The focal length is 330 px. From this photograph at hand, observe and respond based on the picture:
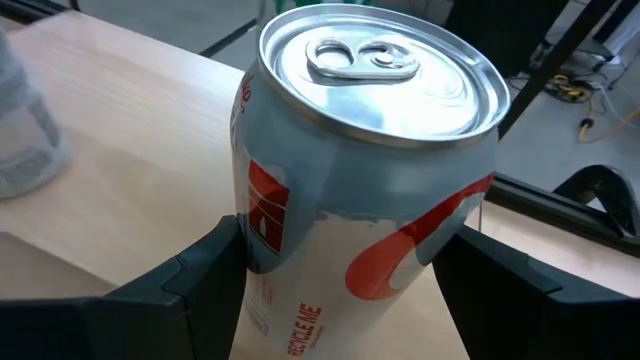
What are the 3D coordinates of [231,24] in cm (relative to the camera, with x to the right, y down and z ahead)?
(-55.0, -97.0, 204.2)

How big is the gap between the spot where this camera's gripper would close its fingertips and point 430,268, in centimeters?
10.0

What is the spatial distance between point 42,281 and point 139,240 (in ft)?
0.14

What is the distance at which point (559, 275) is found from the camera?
6.6cm

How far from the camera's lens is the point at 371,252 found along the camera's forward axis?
6.9 centimetres

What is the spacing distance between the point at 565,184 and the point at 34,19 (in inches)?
22.41

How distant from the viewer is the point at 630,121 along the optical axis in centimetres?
208.8

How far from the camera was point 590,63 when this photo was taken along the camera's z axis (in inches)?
98.28

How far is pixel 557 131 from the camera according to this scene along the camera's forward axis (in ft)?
6.23

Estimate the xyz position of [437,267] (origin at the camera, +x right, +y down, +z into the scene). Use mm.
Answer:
(36, 27, 98)

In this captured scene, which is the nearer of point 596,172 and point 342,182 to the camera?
point 342,182

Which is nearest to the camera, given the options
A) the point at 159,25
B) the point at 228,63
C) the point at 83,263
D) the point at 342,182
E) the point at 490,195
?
the point at 342,182

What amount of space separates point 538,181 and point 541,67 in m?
1.68

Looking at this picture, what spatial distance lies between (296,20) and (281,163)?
37mm

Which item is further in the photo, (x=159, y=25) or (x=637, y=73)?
(x=637, y=73)

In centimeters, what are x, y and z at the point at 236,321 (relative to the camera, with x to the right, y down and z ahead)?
(-2.2, 3.9, 8.7)

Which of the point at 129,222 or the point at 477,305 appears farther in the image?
the point at 129,222

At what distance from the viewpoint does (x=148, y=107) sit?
0.771 ft

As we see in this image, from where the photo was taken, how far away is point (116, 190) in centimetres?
18.7

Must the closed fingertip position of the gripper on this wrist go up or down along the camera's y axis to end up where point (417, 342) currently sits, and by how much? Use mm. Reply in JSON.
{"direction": "down", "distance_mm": 62}

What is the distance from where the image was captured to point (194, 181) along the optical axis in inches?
7.83

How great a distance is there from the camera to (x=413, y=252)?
73 millimetres

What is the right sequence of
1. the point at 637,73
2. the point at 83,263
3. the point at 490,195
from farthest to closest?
1. the point at 637,73
2. the point at 490,195
3. the point at 83,263

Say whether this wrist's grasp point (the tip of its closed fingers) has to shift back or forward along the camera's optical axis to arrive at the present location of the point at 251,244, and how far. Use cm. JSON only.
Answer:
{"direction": "back", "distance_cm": 2.3}

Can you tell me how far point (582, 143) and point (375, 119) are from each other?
236.3 centimetres

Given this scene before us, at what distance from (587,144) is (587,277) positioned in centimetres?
211.1

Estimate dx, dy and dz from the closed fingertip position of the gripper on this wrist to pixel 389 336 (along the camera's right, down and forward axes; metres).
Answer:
(0.024, 0.059, 0.049)
